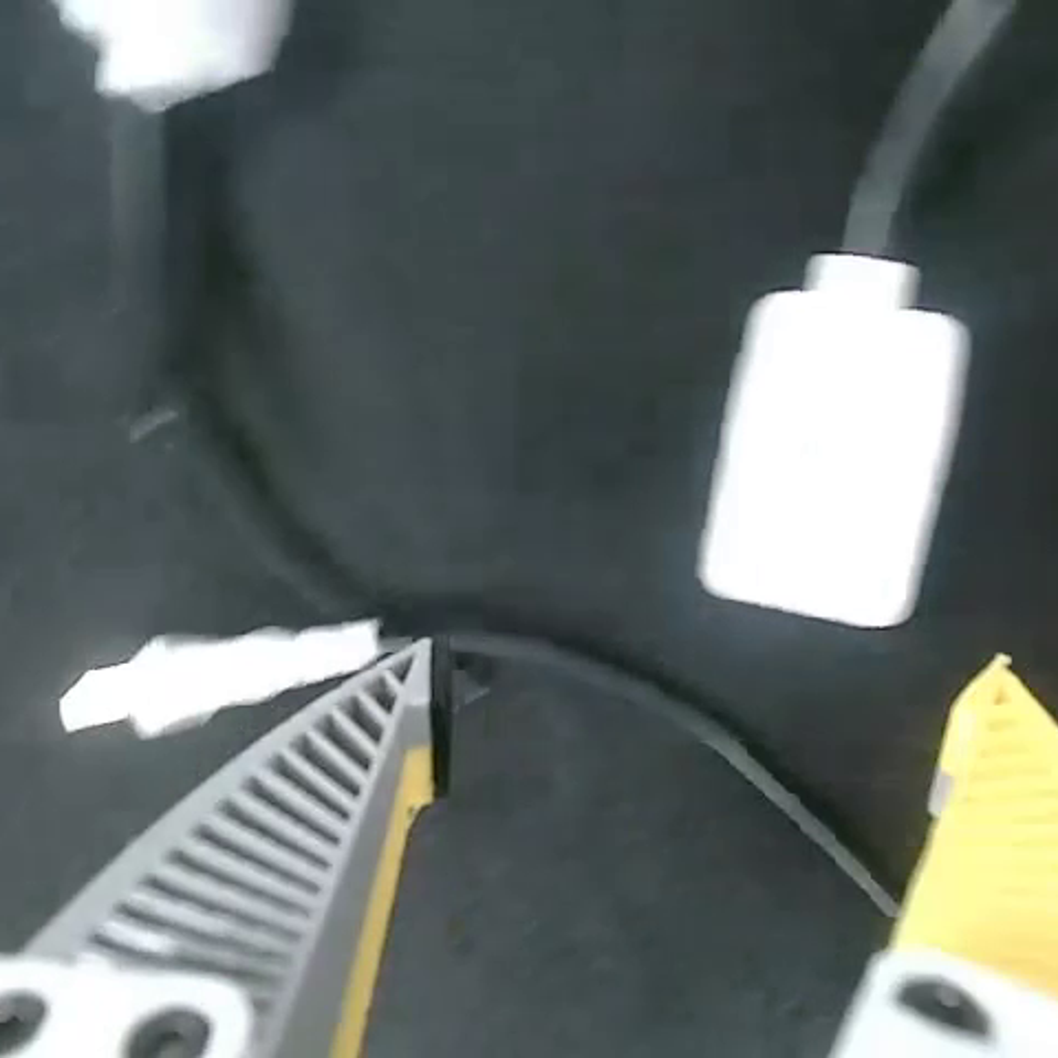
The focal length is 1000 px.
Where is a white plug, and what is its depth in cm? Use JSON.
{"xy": [849, 375], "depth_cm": 15.2}
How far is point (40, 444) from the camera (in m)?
0.191
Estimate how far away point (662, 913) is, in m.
0.180
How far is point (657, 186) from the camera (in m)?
0.173
